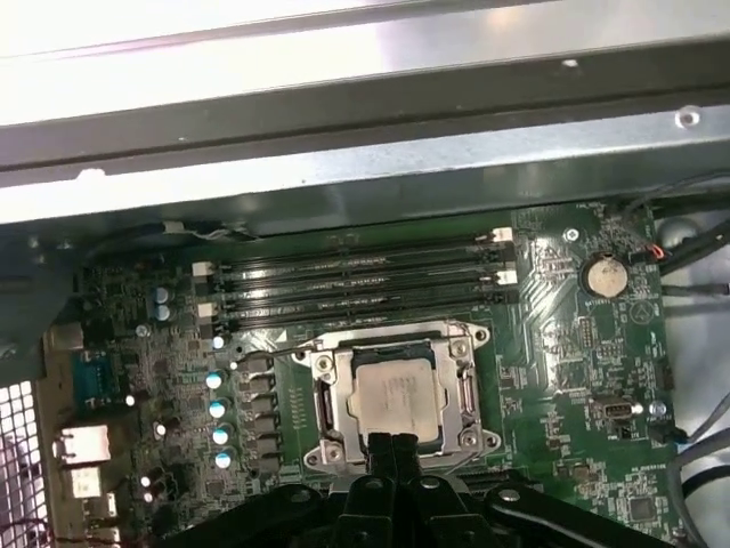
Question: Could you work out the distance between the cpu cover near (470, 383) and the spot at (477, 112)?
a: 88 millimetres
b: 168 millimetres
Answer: b: 168 millimetres

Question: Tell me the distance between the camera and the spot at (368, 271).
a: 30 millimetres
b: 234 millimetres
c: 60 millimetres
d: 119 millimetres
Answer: b: 234 millimetres

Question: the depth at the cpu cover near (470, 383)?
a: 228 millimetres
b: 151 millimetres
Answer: a: 228 millimetres

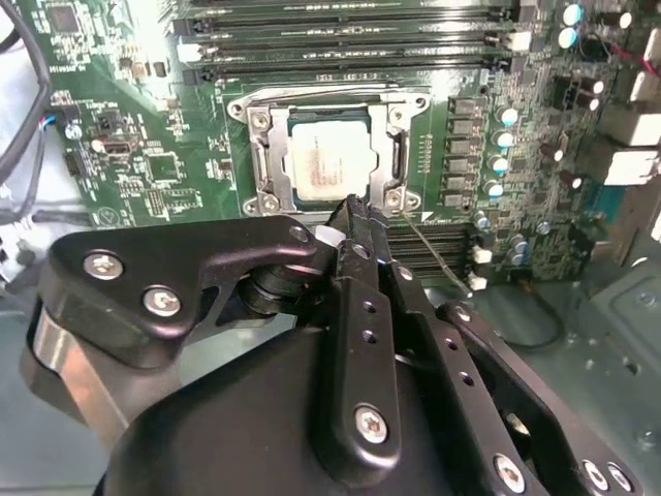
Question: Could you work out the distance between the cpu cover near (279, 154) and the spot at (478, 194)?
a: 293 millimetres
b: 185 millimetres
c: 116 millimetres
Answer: c: 116 millimetres

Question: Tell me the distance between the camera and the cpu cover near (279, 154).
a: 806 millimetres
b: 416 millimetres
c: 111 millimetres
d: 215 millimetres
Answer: d: 215 millimetres

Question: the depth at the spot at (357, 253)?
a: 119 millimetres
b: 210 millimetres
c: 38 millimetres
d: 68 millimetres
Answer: a: 119 millimetres

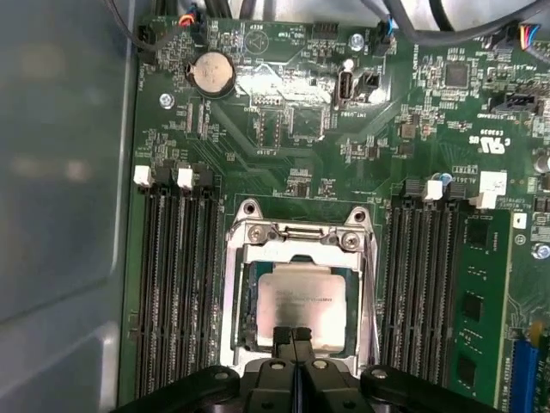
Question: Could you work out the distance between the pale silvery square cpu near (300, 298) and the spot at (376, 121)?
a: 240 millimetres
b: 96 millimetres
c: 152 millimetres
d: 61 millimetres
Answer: b: 96 millimetres

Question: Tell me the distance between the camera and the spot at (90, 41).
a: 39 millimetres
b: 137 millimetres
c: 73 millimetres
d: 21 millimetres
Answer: b: 137 millimetres

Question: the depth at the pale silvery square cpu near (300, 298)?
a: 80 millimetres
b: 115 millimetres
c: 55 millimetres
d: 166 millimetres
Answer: d: 166 millimetres

